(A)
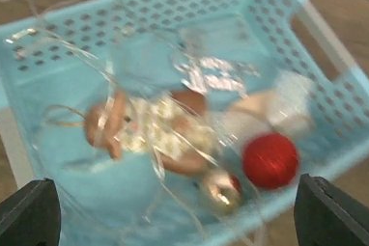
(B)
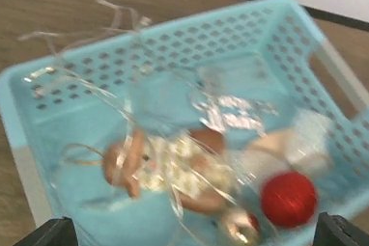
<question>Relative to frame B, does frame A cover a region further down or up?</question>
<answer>Down</answer>
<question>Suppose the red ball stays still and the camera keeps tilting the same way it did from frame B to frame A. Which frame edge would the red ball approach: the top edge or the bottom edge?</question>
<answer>The top edge</answer>
